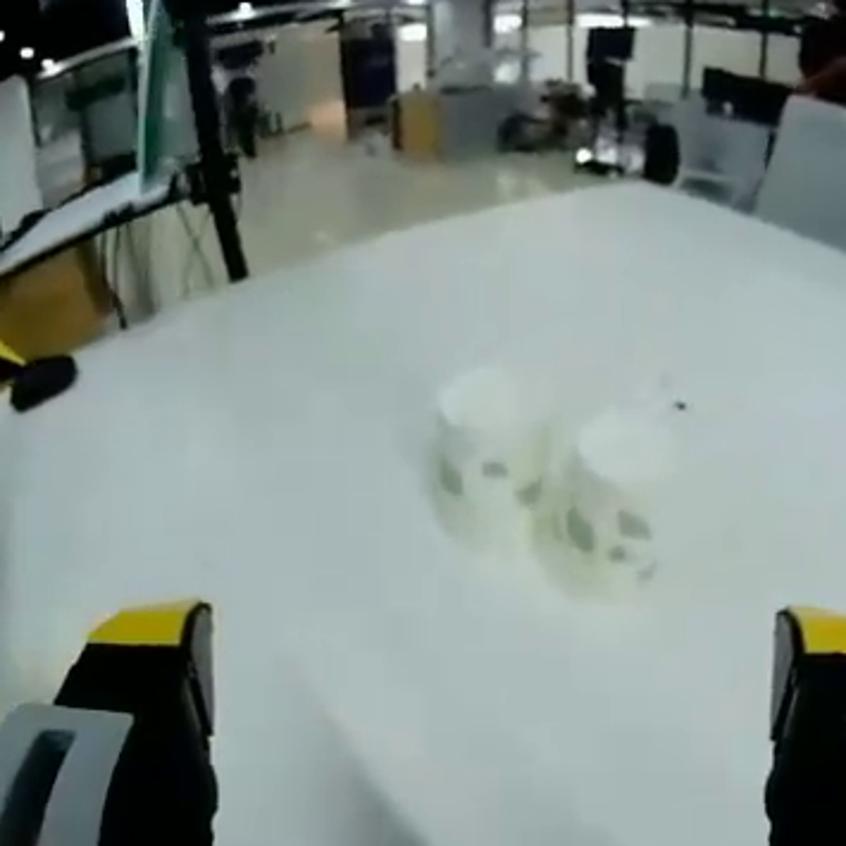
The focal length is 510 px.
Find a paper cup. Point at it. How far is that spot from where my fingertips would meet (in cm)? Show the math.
Where the fingertips would meet: pixel (529, 597), depth: about 12.8 cm
Paper cup: pixel (492, 430), depth: about 23.3 cm
Forward = object depth - fingertip depth = 23.3 - 12.8 = 10.5 cm
Right of the fingertips: about -0.9 cm
Down from the fingertips: about -3.7 cm
Distance = sqrt(forward^2 + right^2 + down^2) = sqrt(10.5^2 + (-0.9)^2 + (-3.7)^2) = 11.2 cm
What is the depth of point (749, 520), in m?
0.278
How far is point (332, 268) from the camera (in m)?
0.621
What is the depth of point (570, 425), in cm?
35.9
